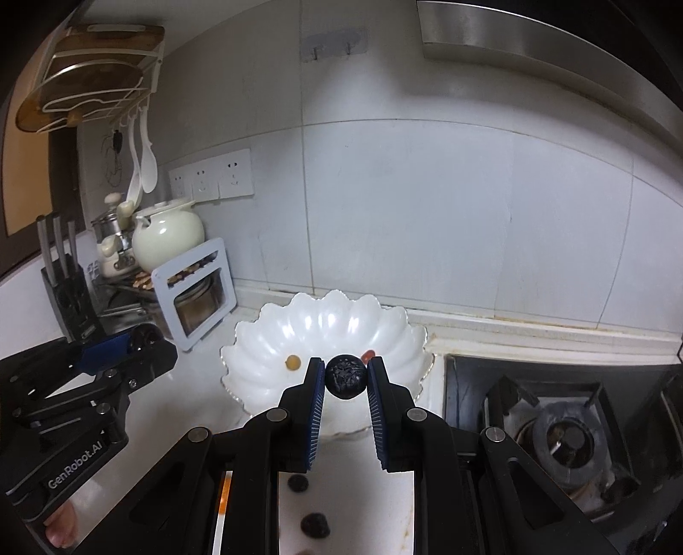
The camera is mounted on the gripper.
The wrinkled dark round fruit at column 346, row 380 is how far from the small yellow fruit at column 293, row 362? No need to be exact. Spell it out. Answer: Eleven inches
Let me check the distance from the bowl at column 325, row 325 to the point at column 168, row 115. No need to be exact. Spell it out. Answer: Twenty-four inches
From the camera, how far is the bowl at column 325, row 325? No need to be exact. Spell it out. Answer: Eighteen inches
Let me know the depth of the point at column 389, row 173. No need to be exact. Spell it out. Answer: Fourteen inches
Of the wrinkled dark round fruit at column 346, row 380 and the small yellow fruit at column 293, row 362, which one is farther from the camera? Answer: The small yellow fruit
